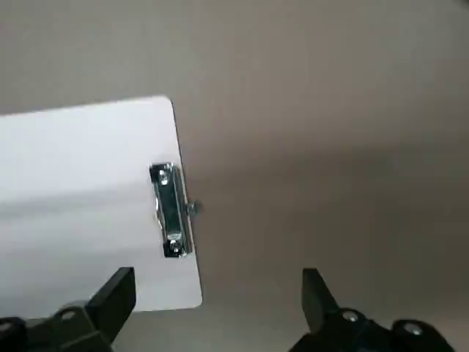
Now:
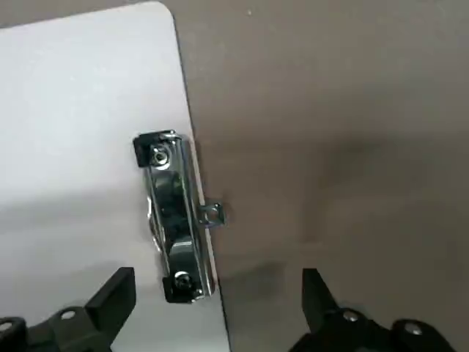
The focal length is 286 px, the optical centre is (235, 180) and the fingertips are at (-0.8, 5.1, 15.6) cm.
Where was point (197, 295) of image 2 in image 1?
[182, 253]
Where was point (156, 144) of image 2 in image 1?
[162, 170]
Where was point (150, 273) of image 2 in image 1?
[154, 240]
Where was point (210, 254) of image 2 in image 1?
[190, 232]
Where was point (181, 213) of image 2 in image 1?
[174, 208]
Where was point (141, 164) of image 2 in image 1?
[153, 180]
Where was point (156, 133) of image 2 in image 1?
[162, 164]
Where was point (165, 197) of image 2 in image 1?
[165, 200]
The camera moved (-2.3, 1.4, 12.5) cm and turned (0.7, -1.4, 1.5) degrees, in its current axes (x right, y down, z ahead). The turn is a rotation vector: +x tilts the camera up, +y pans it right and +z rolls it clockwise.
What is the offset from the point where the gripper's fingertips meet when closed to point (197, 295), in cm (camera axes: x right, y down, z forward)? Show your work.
In image 1: (182, 253)
Lens distortion: small
Corrected for the turn = (182, 253) rotated by (-0.7, 1.4, -1.5) degrees = (191, 258)
Shift in y = 258 − 295 = -37 px
Pixels from centre = 258 − 180 = 78 px
Depth = (focal length × move down − pixels from centre × move ahead) ÷ shift = (286 × 1.4 − 78 × 12.5) ÷ (-37) = (400.4 − 975) ÷ (-37) = -574.6 ÷ (-37) = 15.5 cm
Right of the camera = (x − centre x) × depth ÷ focal length = (197 − 235) × 15.5 ÷ 286 = -2.1 cm
Down from the camera = (y − centre y) × depth ÷ focal length = (295 − 180) × 15.5 ÷ 286 = 6.2 cm
From the fingertips = (right, down, depth) − fingertips = (-2.1, 6.2, 15.5) − (-0.8, 5.1, 15.6) = (-1.3, 1.1, -0.1) cm
If I closed now, would that point be between the fingertips? maybe
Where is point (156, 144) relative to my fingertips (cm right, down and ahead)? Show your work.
In image 1: (162, 170)
Lens distortion: small
Corrected for the turn = (162, 170) rotated by (-0.7, 1.4, -1.5) degrees = (169, 175)
Shift in y = 175 − 144 = 31 px
Pixels from centre = 175 − 180 = -5 px
Depth = (focal length × move down − pixels from centre × move ahead) ÷ shift = (286 × 1.4 − (-5) × 12.5) ÷ 31 = (400.4 − (-62.5)) ÷ 31 = 462.9 ÷ 31 = 14.9 cm
Right of the camera = (x − centre x) × depth ÷ focal length = (156 − 235) × 14.9 ÷ 286 = -4.1 cm
Down from the camera = (y − centre y) × depth ÷ focal length = (144 − 180) × 14.9 ÷ 286 = -1.9 cm
From the fingertips = (right, down, depth) − fingertips = (-4.1, -1.9, 14.9) − (-0.8, 5.1, 15.6) = (-3.3, -7.0, -0.7) cm
If I closed now, would that point be between the fingertips? no
